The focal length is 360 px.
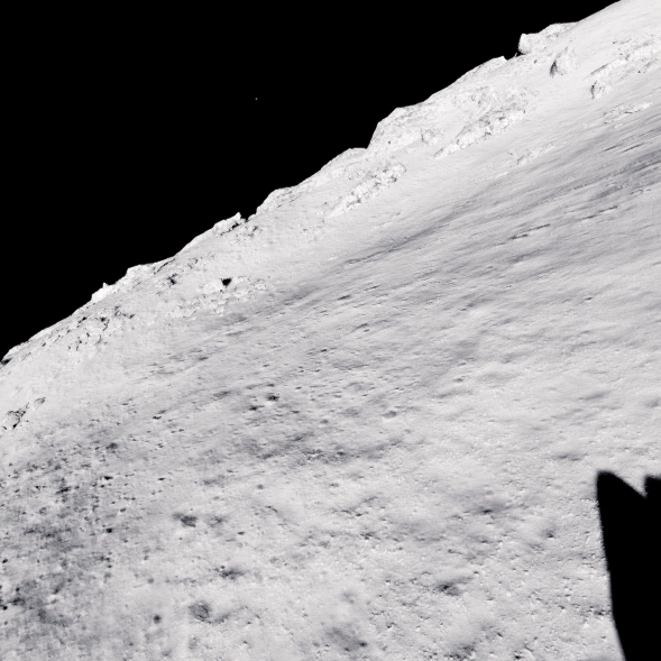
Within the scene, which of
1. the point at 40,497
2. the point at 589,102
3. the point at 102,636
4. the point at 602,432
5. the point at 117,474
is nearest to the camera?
the point at 602,432

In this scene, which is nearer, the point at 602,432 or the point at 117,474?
the point at 602,432

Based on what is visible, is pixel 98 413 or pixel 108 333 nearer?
pixel 98 413

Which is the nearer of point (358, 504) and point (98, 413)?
point (358, 504)

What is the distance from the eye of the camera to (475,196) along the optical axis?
34.1 meters

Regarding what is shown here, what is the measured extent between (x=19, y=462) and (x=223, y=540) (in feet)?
72.7

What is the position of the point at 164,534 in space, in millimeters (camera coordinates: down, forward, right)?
(6842, 12099, -5561)

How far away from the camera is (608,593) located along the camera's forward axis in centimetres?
610

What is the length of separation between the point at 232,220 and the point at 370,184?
28.6 metres

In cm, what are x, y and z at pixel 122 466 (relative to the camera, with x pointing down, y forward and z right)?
(640, 1712, -979)

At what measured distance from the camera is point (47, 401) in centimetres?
3311

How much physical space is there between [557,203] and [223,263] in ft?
120

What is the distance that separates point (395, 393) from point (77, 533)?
13298 millimetres

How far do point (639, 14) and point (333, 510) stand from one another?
2742 inches

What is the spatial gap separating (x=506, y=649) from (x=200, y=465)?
39.3ft

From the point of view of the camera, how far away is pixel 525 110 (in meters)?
44.9

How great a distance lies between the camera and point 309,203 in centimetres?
5384

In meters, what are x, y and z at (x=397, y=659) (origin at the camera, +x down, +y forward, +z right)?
(6.16, 6.65, 1.27)

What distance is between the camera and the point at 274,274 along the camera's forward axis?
39.4 metres

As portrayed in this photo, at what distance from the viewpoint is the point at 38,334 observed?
5602 cm

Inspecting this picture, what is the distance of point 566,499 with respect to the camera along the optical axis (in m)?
7.67

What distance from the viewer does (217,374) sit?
22.4 meters

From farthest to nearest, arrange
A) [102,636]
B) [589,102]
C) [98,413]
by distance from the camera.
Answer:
[589,102], [98,413], [102,636]
